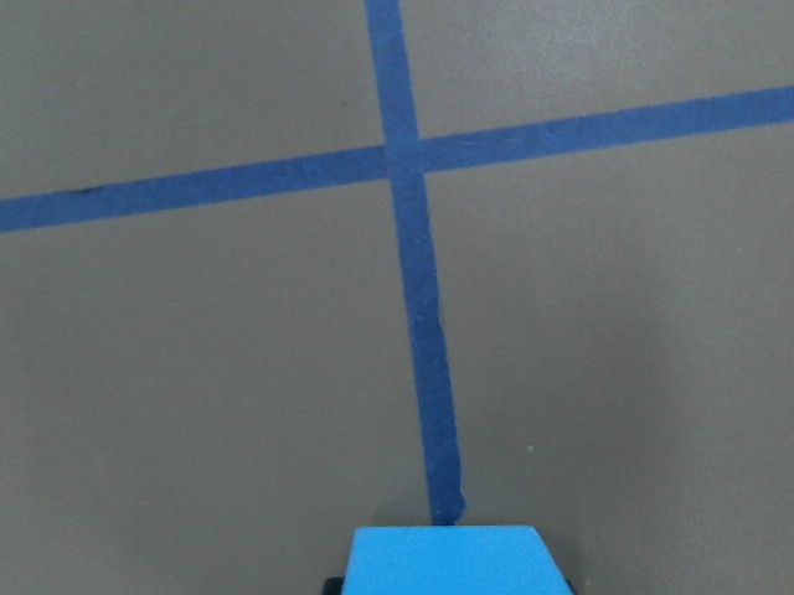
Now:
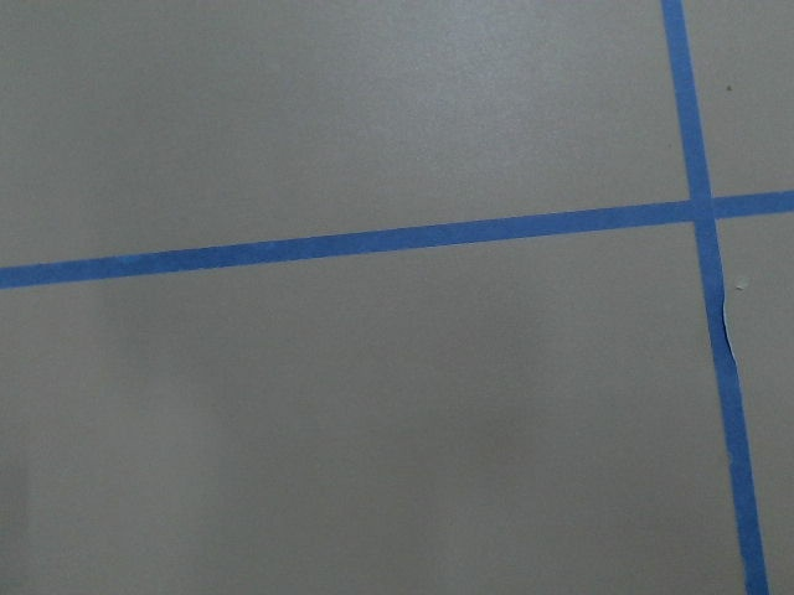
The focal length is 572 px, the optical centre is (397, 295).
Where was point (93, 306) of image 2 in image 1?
[792, 166]
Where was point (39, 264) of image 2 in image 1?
[687, 100]
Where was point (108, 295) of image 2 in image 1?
out of view
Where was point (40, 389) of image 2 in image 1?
[716, 307]
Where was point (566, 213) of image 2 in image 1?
out of view
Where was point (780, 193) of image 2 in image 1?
out of view
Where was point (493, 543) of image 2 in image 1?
out of view
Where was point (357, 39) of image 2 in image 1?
out of view
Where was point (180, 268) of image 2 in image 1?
out of view
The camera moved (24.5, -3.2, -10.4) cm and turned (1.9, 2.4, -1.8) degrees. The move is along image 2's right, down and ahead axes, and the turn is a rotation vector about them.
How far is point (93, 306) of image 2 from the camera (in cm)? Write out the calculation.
In image 1: (792, 166)
Lens distortion: small
Without the rotation = (792, 166) rotated by (-1.9, -2.4, 1.8) degrees = (759, 201)
Disparity in x = 759 − 93 = 666 px
Pixels from centre = 759 − 397 = 362 px
Depth = (focal length × move right − pixels from centre × move ahead) ÷ disparity = (572 × 24.5 − 362 × (-10.4)) ÷ 666 = (14014 − (-3764.8)) ÷ 666 = 17778.8 ÷ 666 = 26.7 cm
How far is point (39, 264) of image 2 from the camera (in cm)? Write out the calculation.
In image 1: (687, 100)
Lens distortion: small
Without the rotation = (687, 100) rotated by (-1.9, -2.4, 1.8) degrees = (660, 133)
Disparity in x = 660 − 39 = 621 px
Pixels from centre = 660 − 397 = 263 px
Depth = (focal length × move right − pixels from centre × move ahead) ÷ disparity = (572 × 24.5 − 263 × (-10.4)) ÷ 621 = (14014 − (-2735.2)) ÷ 621 = 16749.2 ÷ 621 = 27.0 cm
